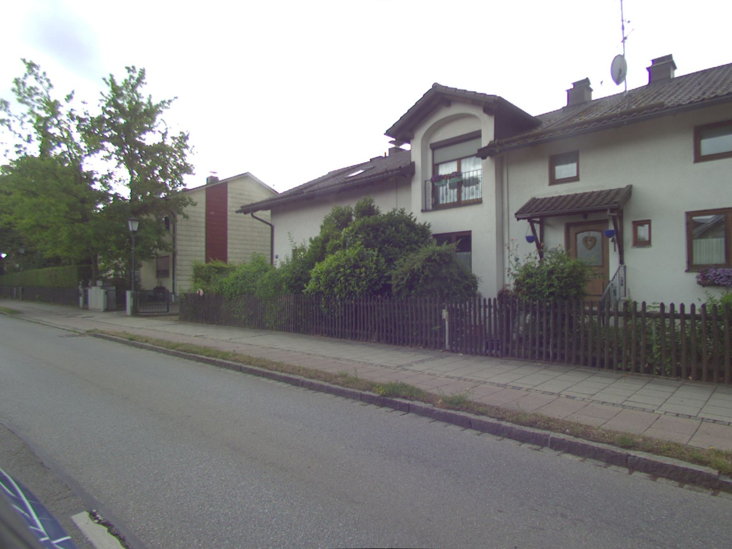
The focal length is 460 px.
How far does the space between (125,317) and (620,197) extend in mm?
19547

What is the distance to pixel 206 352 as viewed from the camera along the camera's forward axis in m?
9.10

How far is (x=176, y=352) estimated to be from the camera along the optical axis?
961 cm

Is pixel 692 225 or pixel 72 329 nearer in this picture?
pixel 692 225

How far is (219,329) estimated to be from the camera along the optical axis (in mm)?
14071

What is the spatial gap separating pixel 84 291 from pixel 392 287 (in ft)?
69.9

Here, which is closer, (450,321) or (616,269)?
(450,321)

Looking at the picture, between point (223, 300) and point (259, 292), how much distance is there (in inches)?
86.2

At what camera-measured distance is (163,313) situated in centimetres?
2271

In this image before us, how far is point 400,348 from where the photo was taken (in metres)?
9.32

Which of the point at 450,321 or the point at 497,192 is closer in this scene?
the point at 450,321

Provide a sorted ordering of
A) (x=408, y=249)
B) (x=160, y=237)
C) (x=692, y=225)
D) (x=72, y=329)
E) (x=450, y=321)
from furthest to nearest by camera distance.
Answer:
(x=160, y=237) → (x=72, y=329) → (x=408, y=249) → (x=692, y=225) → (x=450, y=321)

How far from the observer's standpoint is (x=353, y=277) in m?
10.9

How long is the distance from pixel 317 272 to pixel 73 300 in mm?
21680

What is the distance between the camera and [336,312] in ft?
36.6

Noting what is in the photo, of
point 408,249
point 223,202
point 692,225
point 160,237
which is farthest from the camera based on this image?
point 223,202

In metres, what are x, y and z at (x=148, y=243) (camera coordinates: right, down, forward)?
(-11.49, -1.62, 24.73)

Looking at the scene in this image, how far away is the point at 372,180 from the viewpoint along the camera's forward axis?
1482 centimetres

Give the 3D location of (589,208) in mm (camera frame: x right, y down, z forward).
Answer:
(5031, -1429, 10028)

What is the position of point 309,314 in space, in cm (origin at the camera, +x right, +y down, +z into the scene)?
(-142, 97, 1161)

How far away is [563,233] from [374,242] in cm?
484

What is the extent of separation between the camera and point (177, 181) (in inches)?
992

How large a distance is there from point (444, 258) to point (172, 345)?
6.27 meters
